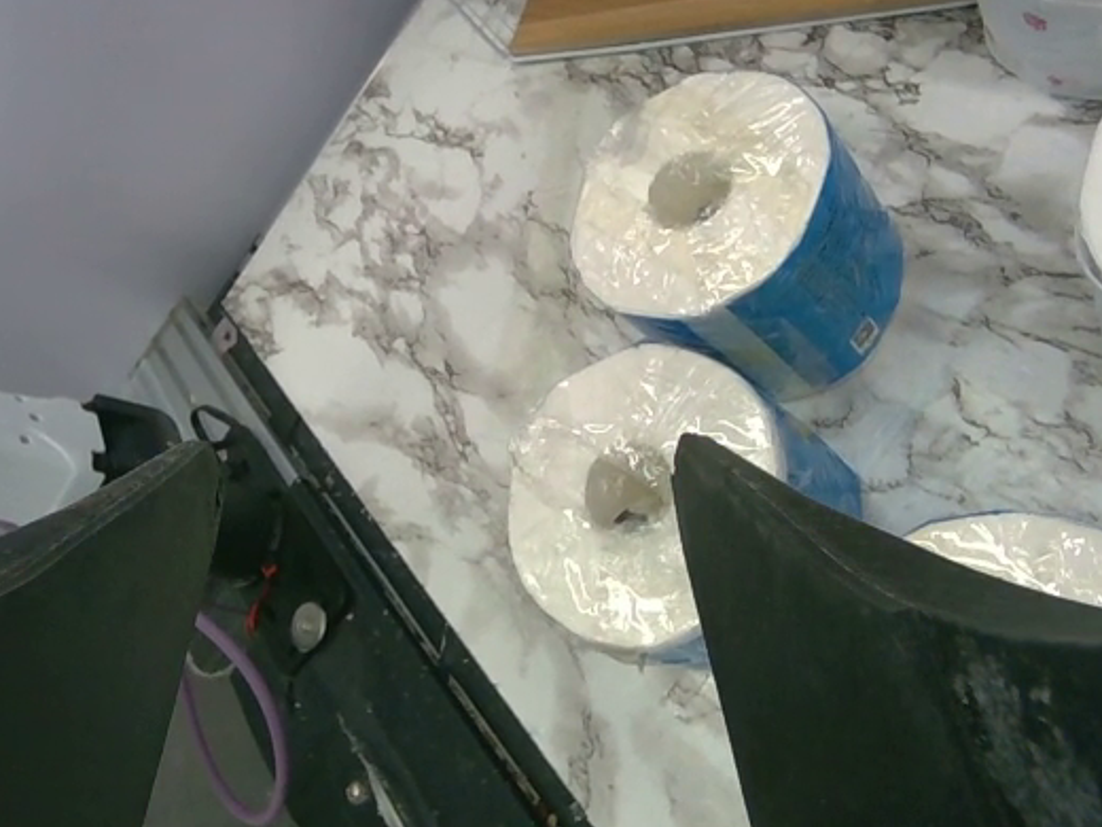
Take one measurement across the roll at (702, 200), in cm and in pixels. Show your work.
True size ≈ 14.1 cm
Edge pixels: (598, 148), (897, 298)
Apparent size = √((897 - 598)² + (298 - 148)²) = 335 px
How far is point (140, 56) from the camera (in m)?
0.649
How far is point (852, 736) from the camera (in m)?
0.079
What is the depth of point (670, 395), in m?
0.298
